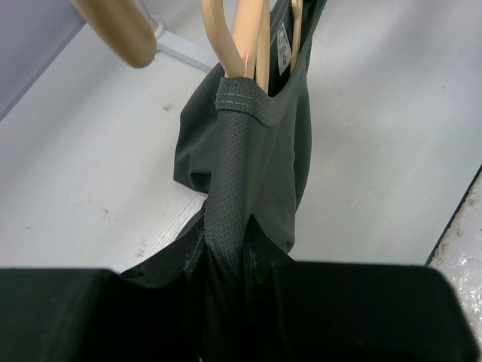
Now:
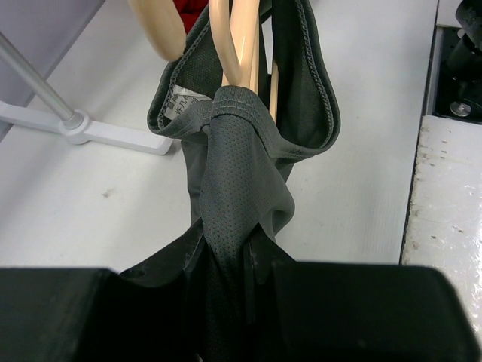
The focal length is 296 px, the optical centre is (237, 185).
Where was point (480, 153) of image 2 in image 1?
out of view
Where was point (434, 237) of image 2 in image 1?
[481, 230]
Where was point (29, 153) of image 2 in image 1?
[101, 51]
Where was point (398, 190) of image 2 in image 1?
[460, 174]
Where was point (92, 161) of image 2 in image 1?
[158, 72]
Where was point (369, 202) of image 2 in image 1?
[425, 179]
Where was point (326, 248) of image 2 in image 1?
[367, 211]
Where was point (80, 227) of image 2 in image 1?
[138, 133]
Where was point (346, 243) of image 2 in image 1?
[388, 212]
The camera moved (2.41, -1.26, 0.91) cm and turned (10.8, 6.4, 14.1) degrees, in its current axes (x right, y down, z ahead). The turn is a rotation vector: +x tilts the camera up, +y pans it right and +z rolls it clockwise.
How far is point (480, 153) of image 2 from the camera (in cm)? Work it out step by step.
Same point in image 1: out of view, so can't triangulate
Estimated depth ≈ 42.7 cm
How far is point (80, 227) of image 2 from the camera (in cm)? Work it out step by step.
Same point in image 1: (138, 133)
Lens distortion: small
Corrected for the turn = (138, 133) rotated by (-10.8, -6.4, -14.1) degrees = (98, 218)
Shift in x = 98 - 80 = 18 px
Pixels from centre = 98 - 237 = -139 px
Depth = (focal length * move right - pixels from centre * move ahead) / shift = (296 * 2.41 - (-139) * 0.91) / 18 = (713.36 - (-126.49)) / 18 = 839.85 / 18 = 46.7 cm
